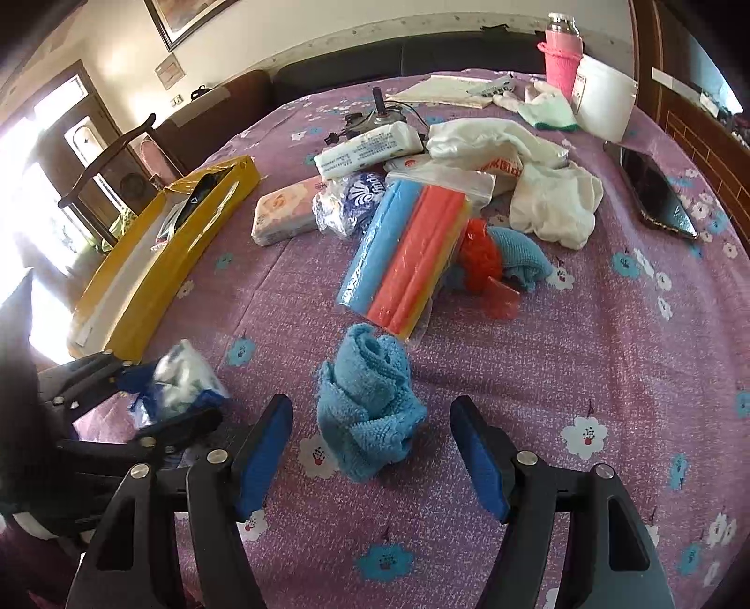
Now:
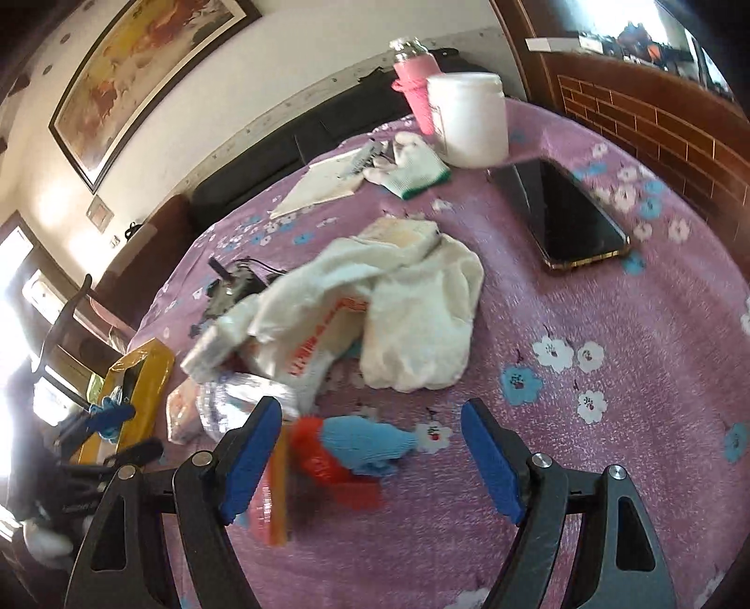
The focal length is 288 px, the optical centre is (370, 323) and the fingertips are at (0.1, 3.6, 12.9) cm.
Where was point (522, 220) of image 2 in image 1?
[627, 183]
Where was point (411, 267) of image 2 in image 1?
[547, 168]
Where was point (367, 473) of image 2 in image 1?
[519, 277]
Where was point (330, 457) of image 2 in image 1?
[496, 249]
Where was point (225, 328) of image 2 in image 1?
[399, 129]
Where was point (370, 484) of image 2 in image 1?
[515, 291]
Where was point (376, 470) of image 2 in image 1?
[525, 279]
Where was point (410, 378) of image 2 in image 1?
[553, 227]
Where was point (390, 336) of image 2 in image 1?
[542, 194]
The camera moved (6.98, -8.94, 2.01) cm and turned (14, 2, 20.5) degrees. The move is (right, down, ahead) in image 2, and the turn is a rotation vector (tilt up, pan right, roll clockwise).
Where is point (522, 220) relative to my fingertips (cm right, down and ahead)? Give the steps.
Same point in image 1: (627, 183)
Lens distortion: too large to triangulate
Estimated depth ≈ 19.4 cm
Right of the camera ≈ 12.0 cm
Down from the camera ≈ -8.1 cm
Offset = (right, down, depth) − fingertips = (12.0, -8.1, 19.4) − (0.1, 3.6, 12.9) = (11.9, -11.7, 6.5) cm
Would the fingertips close on that exact spot? no
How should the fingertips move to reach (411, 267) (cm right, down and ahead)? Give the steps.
Same point in image 1: (547, 168)
Lens distortion: too large to triangulate
Estimated depth ≈ 20.7 cm
Right of the camera = (x − centre x) × depth / focal length = (411 − 370) × 20.7 / 288 = 2.9 cm
Down from the camera = (y − centre y) × depth / focal length = (267 − 323) × 20.7 / 288 = -4.0 cm
Offset = (right, down, depth) − fingertips = (2.9, -4.0, 20.7) − (0.1, 3.6, 12.9) = (2.8, -7.6, 7.8) cm
Would the fingertips close on that exact spot? no
